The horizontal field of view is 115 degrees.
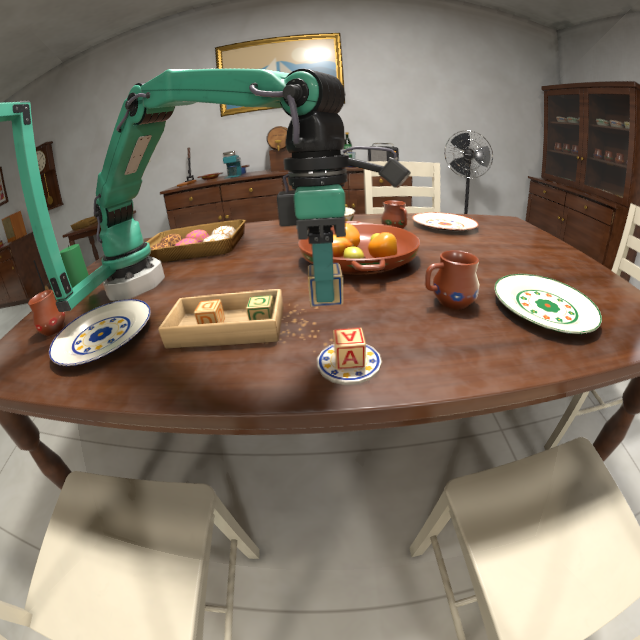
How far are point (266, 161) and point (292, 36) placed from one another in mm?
1210

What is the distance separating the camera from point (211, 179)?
2434mm

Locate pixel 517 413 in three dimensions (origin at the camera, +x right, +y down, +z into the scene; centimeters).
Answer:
(89.0, 42.2, 120.4)

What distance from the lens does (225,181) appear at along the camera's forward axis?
2.202 m

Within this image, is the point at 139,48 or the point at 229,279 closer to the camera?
the point at 229,279

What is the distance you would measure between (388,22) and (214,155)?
2022mm

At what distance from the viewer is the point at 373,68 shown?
7.017ft

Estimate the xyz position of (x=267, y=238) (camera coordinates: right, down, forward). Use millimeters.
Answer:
(-169, -263, 996)

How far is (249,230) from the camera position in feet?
3.640

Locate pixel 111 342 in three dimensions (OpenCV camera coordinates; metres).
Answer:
(-0.393, 0.042, 0.511)

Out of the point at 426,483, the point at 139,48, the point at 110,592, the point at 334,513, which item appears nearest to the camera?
the point at 110,592

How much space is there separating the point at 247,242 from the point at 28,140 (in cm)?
71.0

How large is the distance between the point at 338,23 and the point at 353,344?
9.835 ft

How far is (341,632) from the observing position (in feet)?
1.899

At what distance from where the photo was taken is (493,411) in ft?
1.433

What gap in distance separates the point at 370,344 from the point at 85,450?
147.4 centimetres

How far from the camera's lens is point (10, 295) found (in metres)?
2.663

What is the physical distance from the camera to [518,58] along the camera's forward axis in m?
1.935

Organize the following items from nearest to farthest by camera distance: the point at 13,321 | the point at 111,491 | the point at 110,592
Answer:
the point at 110,592, the point at 111,491, the point at 13,321

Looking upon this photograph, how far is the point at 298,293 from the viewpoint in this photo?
636 mm

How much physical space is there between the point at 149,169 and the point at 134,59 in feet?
3.883

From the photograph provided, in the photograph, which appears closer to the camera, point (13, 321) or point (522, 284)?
point (522, 284)

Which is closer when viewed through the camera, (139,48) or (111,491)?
(111,491)
